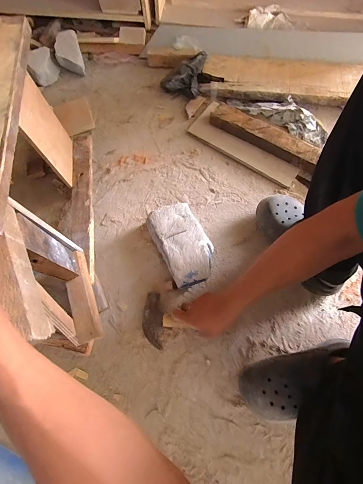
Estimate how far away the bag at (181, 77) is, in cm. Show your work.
Endpoints: (201, 51), (191, 98)
Actual size ≈ 16.5 cm
Apparent size = √((201 - 191)² + (98 - 51)²) = 48 px
Focal length ≈ 250 px
Distance = focal length · actual size / apparent size = 250 · 16.5 / 48 = 85.9 cm
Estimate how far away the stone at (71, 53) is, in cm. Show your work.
Endpoints: (67, 29), (80, 75)
Actual size ≈ 16.8 cm
Apparent size = √((80 - 67)² + (75 - 29)²) = 48 px
Distance = focal length · actual size / apparent size = 250 · 16.8 / 48 = 87.5 cm
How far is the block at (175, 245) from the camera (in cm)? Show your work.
Endpoints: (164, 205), (203, 282)
Actual size ≈ 21.6 cm
Apparent size = √((203 - 164)² + (282 - 205)²) = 86 px
Distance = focal length · actual size / apparent size = 250 · 21.6 / 86 = 62.8 cm
